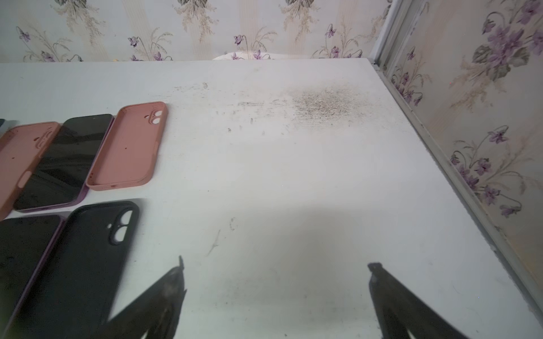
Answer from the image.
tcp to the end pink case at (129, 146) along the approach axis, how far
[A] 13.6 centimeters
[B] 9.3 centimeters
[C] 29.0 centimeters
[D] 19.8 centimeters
[D] 19.8 centimeters
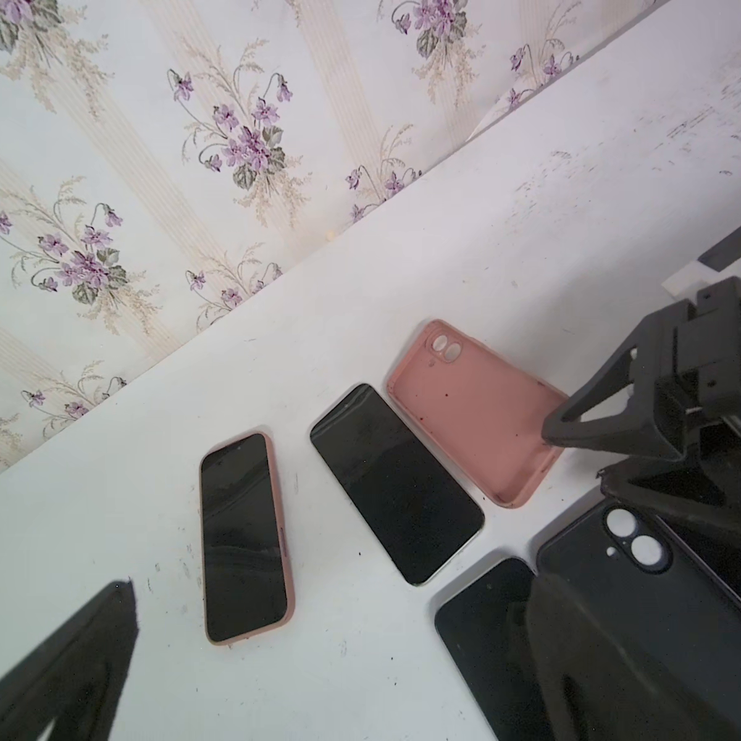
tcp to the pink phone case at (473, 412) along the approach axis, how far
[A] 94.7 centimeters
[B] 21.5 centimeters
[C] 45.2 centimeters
[B] 21.5 centimeters
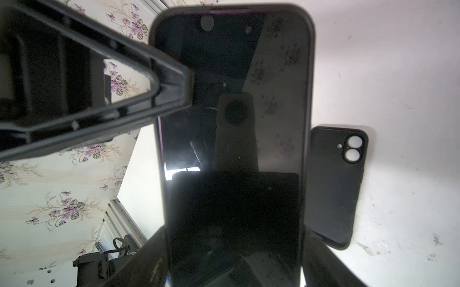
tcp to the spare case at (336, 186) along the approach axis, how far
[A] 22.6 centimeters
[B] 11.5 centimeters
[B] 11.5 centimeters
